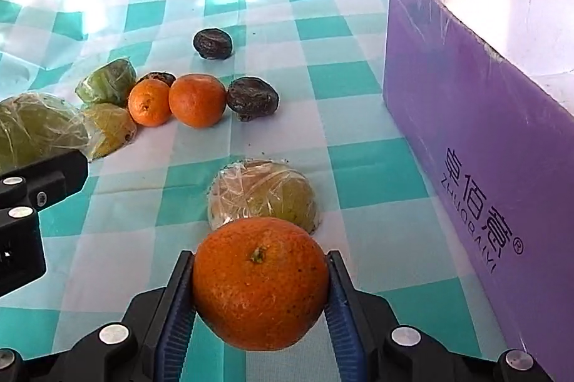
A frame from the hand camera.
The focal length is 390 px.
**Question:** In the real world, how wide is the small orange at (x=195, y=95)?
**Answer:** The physical width of the small orange at (x=195, y=95) comes out to 4.3 cm.

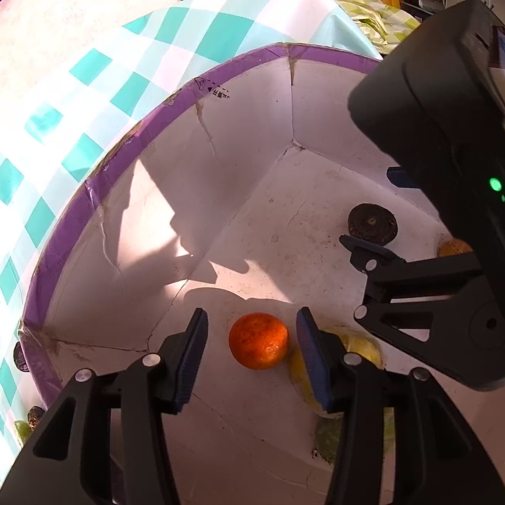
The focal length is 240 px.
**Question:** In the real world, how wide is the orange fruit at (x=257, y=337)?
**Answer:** The physical width of the orange fruit at (x=257, y=337) comes out to 3.6 cm.

